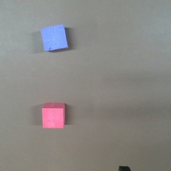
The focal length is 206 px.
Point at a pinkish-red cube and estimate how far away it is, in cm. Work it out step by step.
Pixel: (53, 115)
Edges: (53, 102), (53, 128)
Apparent span = 128 - 102 = 26 px
Real span ≈ 7.6 cm
Distance from the camera = focal length · real span / apparent span = 206 · 7.6 / 26 = 60.2 cm
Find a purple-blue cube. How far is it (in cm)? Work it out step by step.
Pixel: (54, 38)
Edges: (42, 40), (66, 35)
Apparent span = √((66 - 42)² + (40 - 35)²) = 25 px
Real span ≈ 6.3 cm
Distance from the camera = focal length · real span / apparent span = 206 · 6.3 / 25 = 51.9 cm
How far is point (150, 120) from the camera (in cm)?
63.4
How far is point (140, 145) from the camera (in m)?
0.653
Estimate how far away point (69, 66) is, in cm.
60.4
